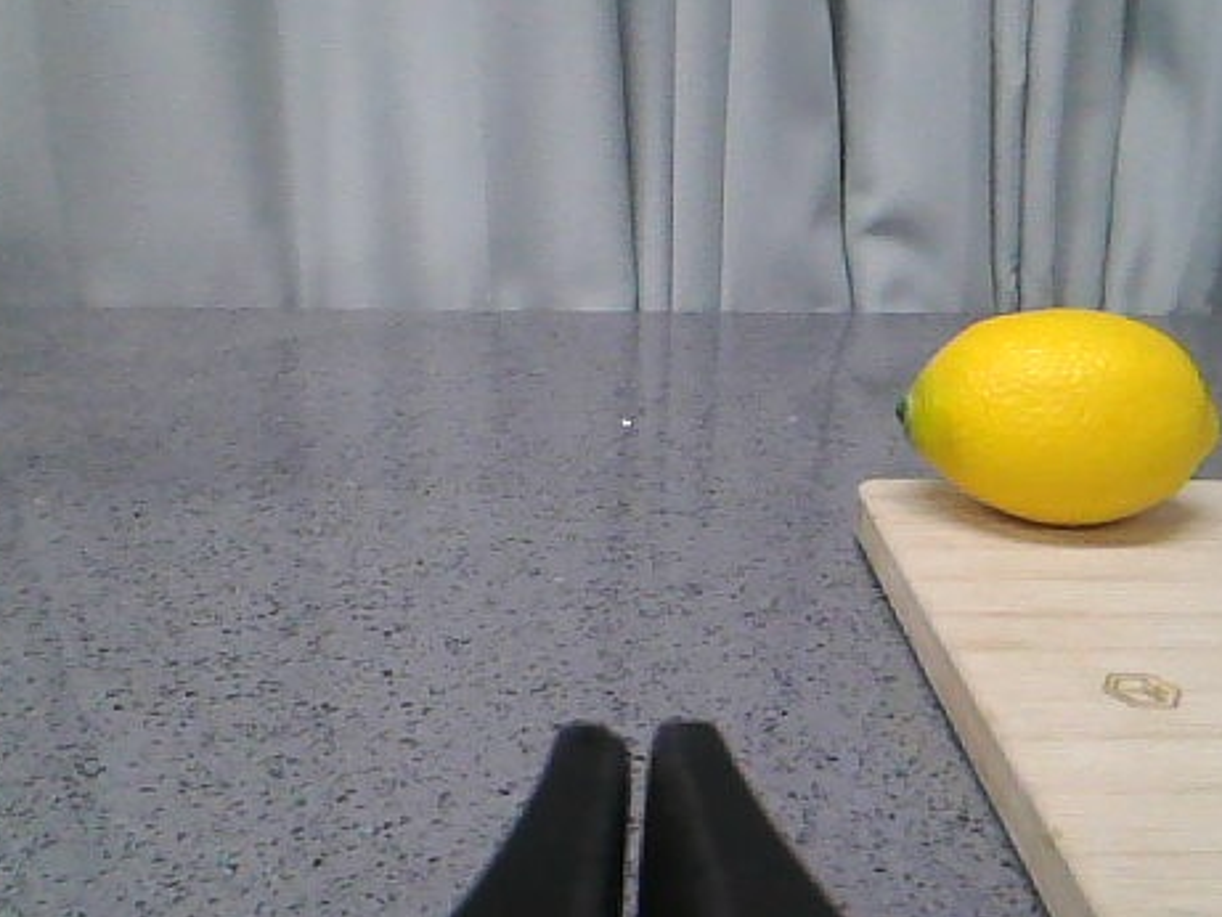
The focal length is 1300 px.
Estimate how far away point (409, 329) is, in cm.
68.5
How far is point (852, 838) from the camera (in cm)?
28.0
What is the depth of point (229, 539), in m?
0.424
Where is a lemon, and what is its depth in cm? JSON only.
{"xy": [1064, 414], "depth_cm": 36.6}
